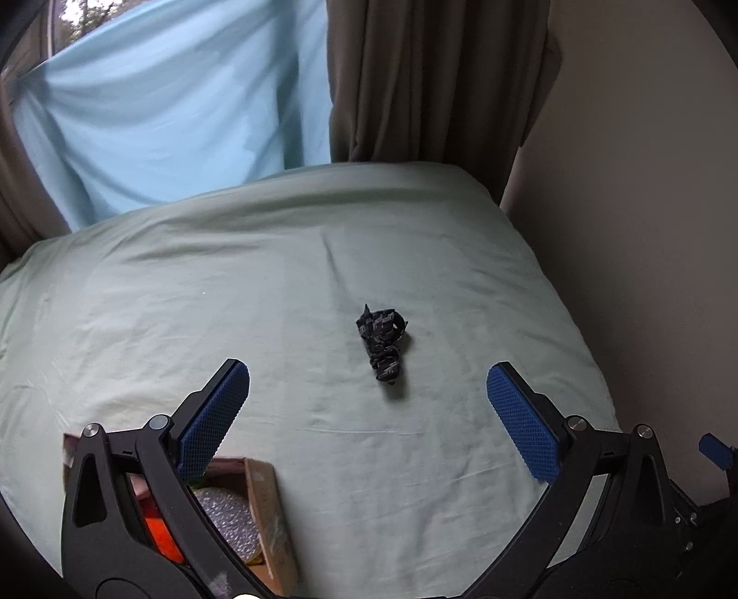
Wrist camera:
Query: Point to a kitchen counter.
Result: not in this picture
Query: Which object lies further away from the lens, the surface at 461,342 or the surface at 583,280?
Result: surface at 583,280
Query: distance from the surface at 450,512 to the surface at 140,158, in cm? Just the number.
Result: 111.3
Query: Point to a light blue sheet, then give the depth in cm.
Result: 175,105, 53.7cm
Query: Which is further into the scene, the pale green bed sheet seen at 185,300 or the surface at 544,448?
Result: pale green bed sheet seen at 185,300
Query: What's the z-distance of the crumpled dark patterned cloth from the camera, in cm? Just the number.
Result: 37.3
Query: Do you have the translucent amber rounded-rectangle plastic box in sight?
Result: no
